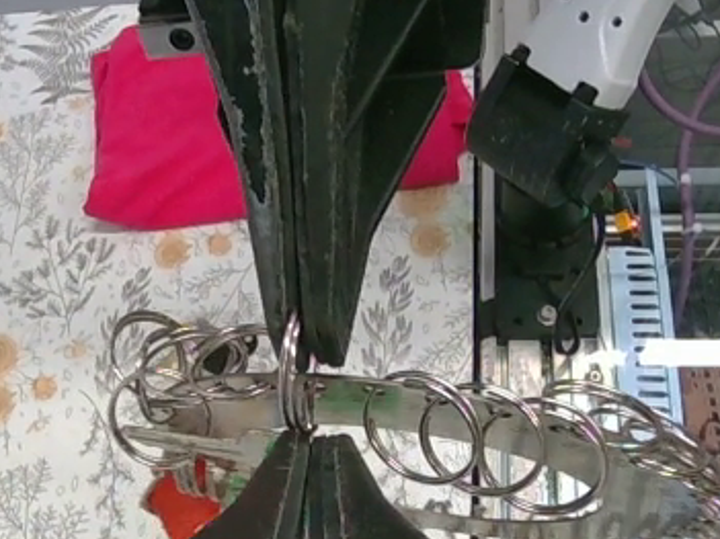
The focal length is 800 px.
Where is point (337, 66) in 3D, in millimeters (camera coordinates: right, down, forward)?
(-4, -31, 128)

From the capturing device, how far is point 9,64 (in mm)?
768

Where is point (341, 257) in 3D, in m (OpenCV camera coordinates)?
(-0.003, -0.002, 0.135)

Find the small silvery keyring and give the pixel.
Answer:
[290,386]

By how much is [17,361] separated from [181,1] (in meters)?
0.486

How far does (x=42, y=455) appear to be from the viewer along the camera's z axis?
1.823ft

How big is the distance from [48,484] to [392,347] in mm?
264

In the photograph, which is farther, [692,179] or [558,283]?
[692,179]

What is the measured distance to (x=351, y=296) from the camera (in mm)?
140

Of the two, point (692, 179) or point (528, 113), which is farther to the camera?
point (692, 179)

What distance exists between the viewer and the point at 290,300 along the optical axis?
13.2 centimetres

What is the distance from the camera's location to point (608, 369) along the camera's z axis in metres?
0.542

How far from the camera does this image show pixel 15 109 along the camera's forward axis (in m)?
0.737

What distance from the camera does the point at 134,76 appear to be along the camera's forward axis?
71.0 centimetres

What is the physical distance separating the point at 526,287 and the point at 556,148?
125 mm

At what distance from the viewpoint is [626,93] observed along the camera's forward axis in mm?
475

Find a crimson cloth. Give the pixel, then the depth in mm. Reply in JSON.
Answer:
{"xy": [156, 136], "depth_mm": 674}

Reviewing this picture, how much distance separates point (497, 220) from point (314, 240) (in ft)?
1.586

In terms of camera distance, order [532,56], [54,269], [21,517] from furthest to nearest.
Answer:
[54,269] > [21,517] > [532,56]
